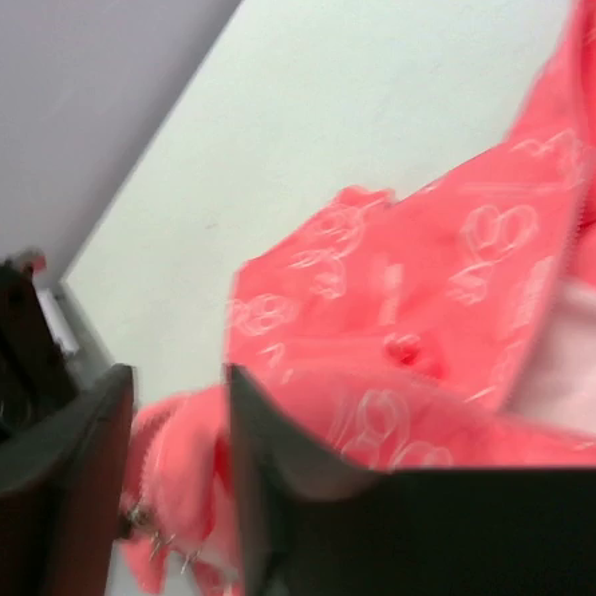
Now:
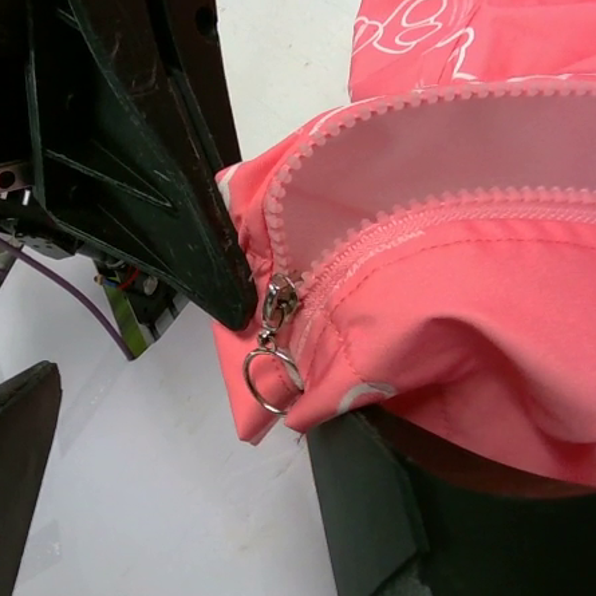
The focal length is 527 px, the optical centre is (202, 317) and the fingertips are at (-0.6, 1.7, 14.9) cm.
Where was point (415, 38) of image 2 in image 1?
[267, 324]
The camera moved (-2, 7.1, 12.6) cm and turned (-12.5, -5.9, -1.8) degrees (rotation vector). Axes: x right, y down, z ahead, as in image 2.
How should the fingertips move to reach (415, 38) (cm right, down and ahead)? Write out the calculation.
In image 1: (267, 324)
Lens distortion: small
With the camera's turn undone = (267, 324) rotated by (12.5, 5.9, 1.8) degrees = (327, 209)
Disparity in y = 209 - 38 = 171 px
Pixels from centre = 209 - 317 = -108 px
Depth = (focal length × move down - pixels from centre × move ahead) / disparity = (527 × 7.1 - (-108) × 12.6) / 171 = (3741.7 - (-1360.8)) / 171 = 5102.5 / 171 = 29.8 cm
Right of the camera ≈ 12.2 cm
Down from the camera ≈ -16.0 cm
Offset = (right, down, depth) - fingertips = (12.2, -16.0, 29.8) - (-0.6, 1.7, 14.9) = (12.8, -17.7, 14.9) cm
Between the fingers? no
